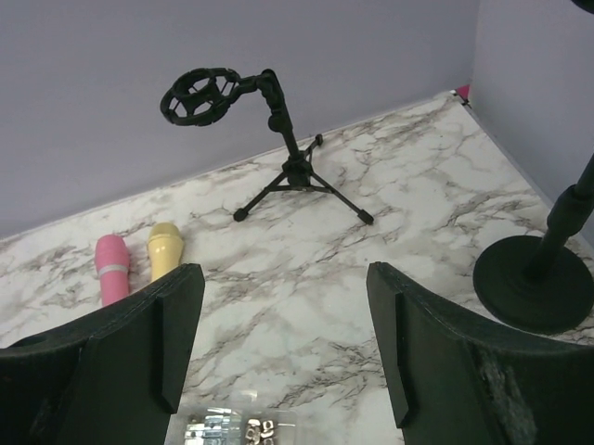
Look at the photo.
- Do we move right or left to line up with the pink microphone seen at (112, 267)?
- left
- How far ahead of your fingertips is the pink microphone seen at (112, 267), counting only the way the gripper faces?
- 0.196 meters
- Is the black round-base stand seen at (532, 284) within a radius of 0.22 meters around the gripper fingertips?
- no
